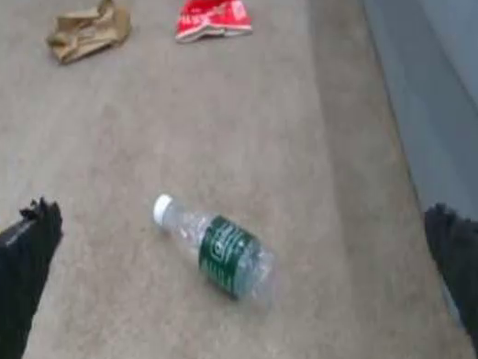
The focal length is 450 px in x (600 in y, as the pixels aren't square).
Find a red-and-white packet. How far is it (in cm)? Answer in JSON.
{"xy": [214, 11], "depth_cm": 98.0}
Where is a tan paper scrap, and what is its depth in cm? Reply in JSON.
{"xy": [87, 31], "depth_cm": 92.6}
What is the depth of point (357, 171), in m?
0.703
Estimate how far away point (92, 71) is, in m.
0.899
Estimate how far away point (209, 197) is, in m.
0.674
